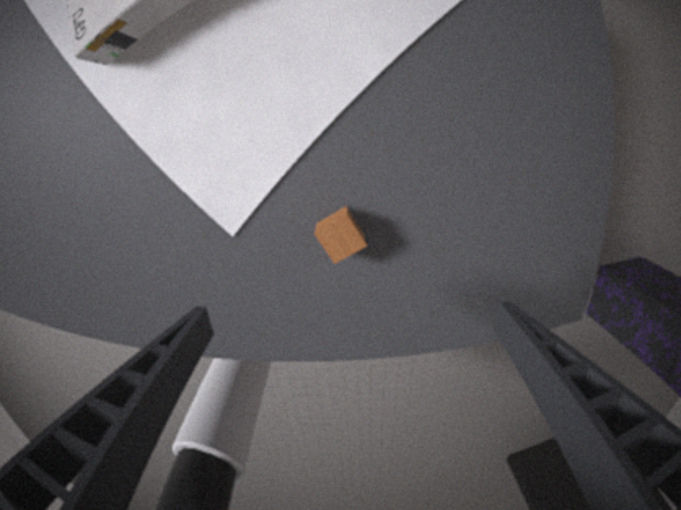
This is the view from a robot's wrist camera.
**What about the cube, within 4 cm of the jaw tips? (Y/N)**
N

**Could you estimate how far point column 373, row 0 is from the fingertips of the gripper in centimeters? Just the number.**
18.0

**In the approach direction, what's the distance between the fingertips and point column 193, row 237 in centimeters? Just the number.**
9.2

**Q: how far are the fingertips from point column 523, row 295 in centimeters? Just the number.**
18.2

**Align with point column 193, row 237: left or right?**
left

